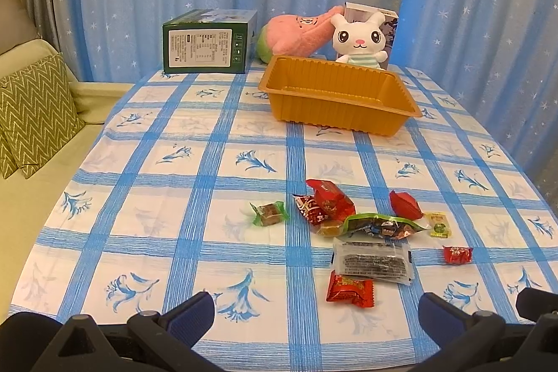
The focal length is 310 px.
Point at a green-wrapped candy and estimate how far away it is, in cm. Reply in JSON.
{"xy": [268, 213], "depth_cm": 34.9}
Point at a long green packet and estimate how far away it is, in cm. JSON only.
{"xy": [381, 226], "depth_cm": 34.9}
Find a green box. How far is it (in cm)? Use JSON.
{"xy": [208, 44], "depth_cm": 60.3}
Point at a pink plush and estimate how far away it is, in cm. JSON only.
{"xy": [297, 35], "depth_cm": 67.1}
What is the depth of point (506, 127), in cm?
100.0
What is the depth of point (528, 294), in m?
0.154
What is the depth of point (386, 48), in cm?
69.8
